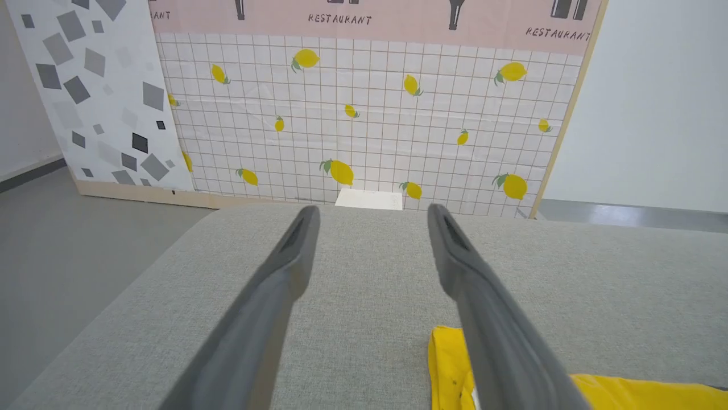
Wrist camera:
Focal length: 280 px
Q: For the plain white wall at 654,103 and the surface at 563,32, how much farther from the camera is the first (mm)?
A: 211
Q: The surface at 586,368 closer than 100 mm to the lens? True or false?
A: False
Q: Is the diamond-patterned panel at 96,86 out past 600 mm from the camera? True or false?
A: True
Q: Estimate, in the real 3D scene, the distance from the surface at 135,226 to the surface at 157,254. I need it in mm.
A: 238
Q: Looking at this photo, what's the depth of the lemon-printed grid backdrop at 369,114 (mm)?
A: 869
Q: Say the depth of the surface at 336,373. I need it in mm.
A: 222
